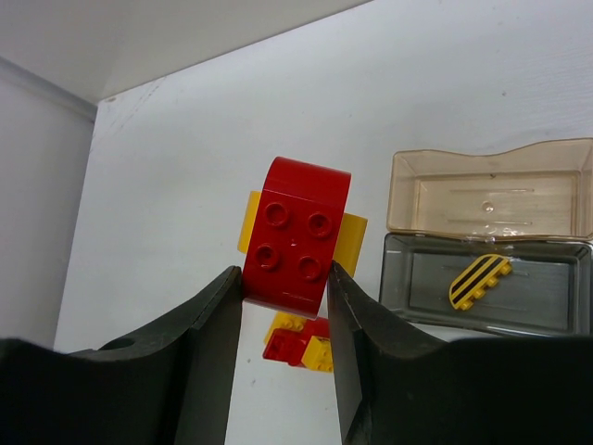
The span of the red lego located at x=299, y=213 from edge to edge is 1.2 in.
Looking at the red lego located at x=299, y=213 and the beige container, the one further back is the beige container.
Along its longest axis, the yellow lego located at x=468, y=287 measures 2.4 in.
The distance from the beige container located at x=528, y=192 to the yellow lego located at x=468, y=287 is 4.4 in.
From the image, the width of the yellow lego located at x=468, y=287 is estimated at 1.0 in.
The longest measurement of the red lego located at x=299, y=213 is around 2.3 in.
